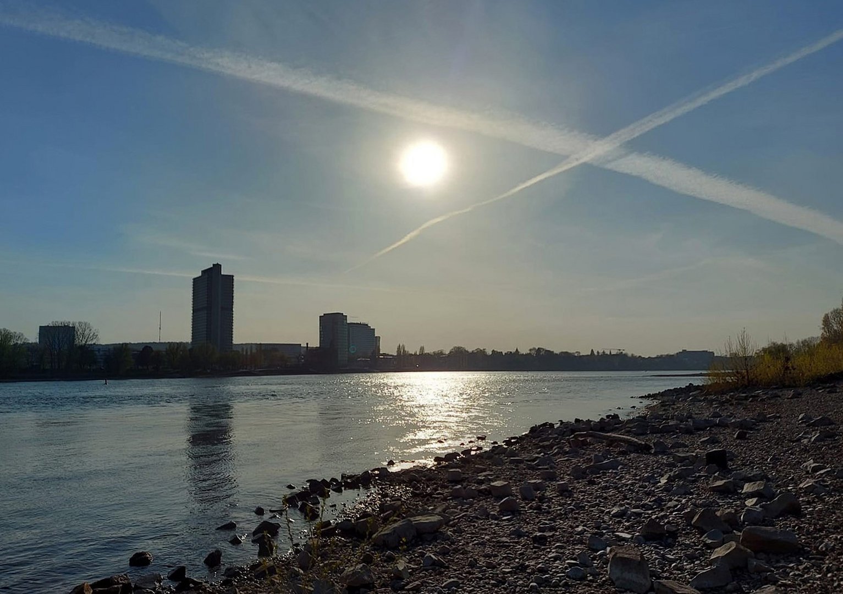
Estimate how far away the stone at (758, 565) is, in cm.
709.2
